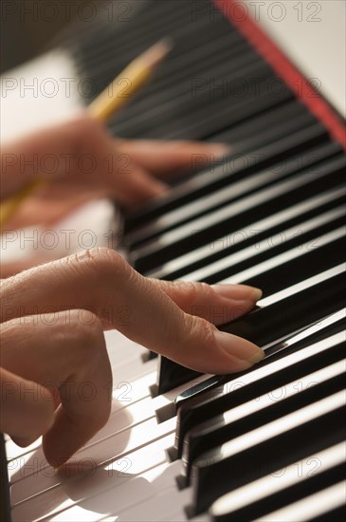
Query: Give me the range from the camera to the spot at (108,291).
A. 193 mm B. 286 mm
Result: B. 286 mm
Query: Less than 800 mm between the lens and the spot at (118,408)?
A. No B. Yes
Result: B. Yes
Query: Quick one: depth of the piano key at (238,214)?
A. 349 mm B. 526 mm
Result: A. 349 mm
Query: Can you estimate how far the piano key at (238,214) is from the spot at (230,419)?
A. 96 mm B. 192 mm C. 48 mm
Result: A. 96 mm
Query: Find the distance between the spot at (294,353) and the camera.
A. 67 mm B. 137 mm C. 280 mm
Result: C. 280 mm
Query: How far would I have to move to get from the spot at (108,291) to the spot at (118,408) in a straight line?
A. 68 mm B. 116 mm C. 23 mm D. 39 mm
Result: D. 39 mm
